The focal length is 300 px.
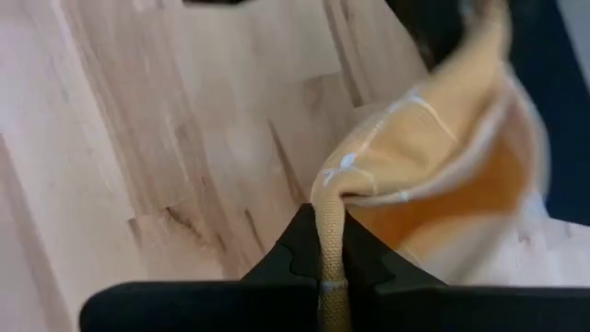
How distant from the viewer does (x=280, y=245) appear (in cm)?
7.3

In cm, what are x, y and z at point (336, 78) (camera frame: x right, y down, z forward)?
(3.2, -7.0, 23.6)

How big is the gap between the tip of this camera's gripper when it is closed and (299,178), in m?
0.113

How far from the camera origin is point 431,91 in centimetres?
9.5

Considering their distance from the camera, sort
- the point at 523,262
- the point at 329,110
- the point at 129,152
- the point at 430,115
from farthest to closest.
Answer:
the point at 523,262 → the point at 329,110 → the point at 129,152 → the point at 430,115

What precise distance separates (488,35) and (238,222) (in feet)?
0.562

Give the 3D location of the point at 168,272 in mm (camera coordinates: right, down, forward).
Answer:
(-82, 68, 190)

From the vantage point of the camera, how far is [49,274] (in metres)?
0.170

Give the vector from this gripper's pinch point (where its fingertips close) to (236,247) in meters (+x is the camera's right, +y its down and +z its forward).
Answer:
(-0.052, 0.037, 0.096)

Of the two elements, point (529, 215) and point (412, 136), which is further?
point (529, 215)

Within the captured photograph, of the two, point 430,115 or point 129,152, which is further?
point 129,152

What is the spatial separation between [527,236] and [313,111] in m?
0.256

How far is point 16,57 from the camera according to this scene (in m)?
0.170

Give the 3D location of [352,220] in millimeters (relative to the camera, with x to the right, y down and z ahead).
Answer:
(17, 16, 90)

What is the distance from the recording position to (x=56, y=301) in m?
0.171

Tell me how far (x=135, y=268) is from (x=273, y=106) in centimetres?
14.1

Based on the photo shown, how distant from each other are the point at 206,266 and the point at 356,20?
0.222 m

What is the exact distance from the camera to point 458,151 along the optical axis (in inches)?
3.73

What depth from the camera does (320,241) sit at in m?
0.078

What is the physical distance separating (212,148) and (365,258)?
6.19 inches

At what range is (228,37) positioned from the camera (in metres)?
0.210

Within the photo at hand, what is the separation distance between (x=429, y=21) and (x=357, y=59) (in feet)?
0.479

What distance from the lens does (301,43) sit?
22.8 cm

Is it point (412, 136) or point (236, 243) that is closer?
point (412, 136)

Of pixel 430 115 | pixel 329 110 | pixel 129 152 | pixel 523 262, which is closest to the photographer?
pixel 430 115

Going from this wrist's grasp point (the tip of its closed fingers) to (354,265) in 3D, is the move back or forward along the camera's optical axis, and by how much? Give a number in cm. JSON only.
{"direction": "back", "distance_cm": 4.1}

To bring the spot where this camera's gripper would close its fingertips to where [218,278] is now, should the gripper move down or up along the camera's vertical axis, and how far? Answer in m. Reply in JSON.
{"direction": "down", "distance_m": 0.056}
